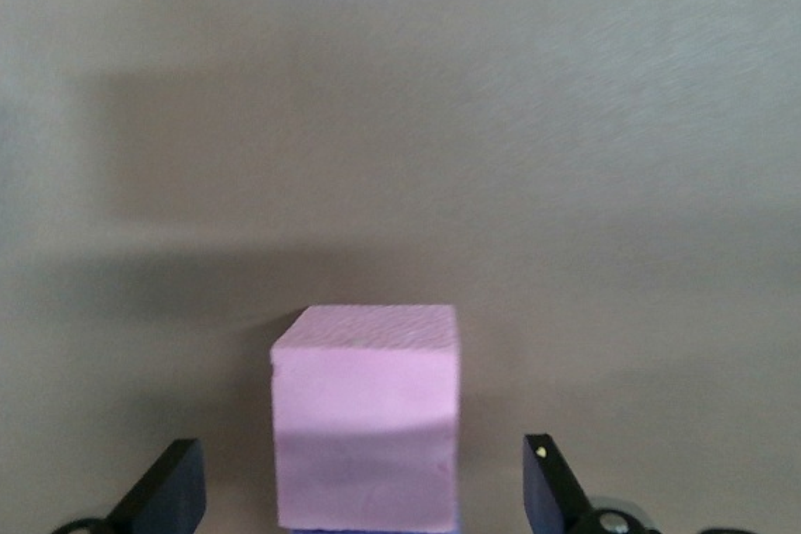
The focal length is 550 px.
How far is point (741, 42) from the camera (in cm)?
20.1
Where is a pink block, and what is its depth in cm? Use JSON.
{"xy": [364, 375], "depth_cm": 15.9}
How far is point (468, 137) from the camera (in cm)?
21.1
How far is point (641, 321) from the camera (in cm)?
21.9
